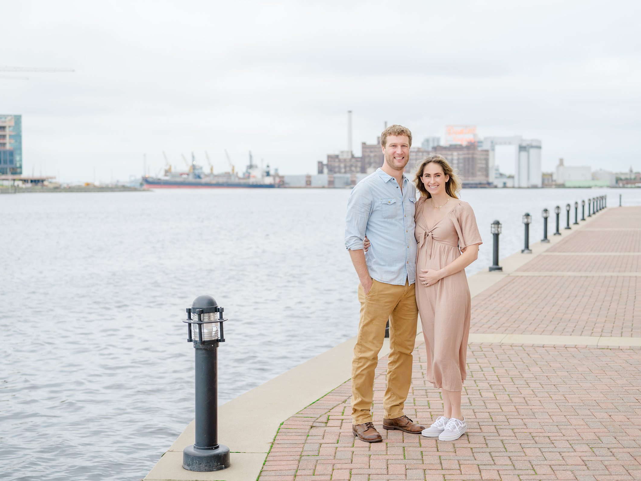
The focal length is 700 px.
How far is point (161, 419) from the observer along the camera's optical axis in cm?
712

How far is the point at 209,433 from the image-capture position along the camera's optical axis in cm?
448

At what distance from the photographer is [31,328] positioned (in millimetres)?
12431

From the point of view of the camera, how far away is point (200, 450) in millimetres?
4477

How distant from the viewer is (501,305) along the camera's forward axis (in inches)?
413

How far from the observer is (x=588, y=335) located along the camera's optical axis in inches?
325

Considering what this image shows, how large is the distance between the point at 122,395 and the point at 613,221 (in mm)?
31317

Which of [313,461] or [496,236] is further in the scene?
[496,236]

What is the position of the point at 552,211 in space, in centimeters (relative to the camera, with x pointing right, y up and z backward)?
(2298, 290, -6937)

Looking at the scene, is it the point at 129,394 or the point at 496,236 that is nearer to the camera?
the point at 129,394

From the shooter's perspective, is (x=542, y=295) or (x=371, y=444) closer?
(x=371, y=444)

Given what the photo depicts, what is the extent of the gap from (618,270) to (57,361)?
11181 mm

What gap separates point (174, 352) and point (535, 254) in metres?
11.8

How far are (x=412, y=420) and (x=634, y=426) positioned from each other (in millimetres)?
1596

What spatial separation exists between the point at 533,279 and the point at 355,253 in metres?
9.76

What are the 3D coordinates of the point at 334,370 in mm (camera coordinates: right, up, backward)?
(138, -1292, -6941)

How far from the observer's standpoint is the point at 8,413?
7348 millimetres

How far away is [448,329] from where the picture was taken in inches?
186

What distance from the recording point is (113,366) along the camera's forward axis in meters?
9.31

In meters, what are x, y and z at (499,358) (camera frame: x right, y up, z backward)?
(1.84, -1.21, -7.18)

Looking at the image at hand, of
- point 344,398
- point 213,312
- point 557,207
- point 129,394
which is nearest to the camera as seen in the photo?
point 213,312

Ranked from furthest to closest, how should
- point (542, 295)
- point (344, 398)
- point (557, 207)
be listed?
point (557, 207)
point (542, 295)
point (344, 398)

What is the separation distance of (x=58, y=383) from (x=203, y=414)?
4733mm
